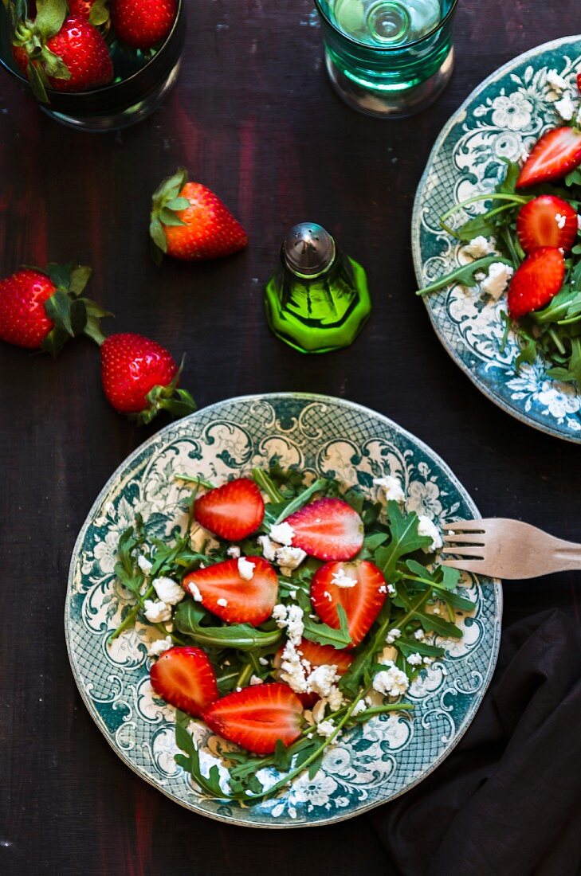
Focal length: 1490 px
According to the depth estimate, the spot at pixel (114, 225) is 73.4 centimetres from the camera.
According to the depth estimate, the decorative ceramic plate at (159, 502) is 69.6 centimetres from the camera.
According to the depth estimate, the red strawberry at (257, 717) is 67.5 centimetres from the camera.
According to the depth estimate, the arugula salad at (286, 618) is 67.9 centimetres from the camera.
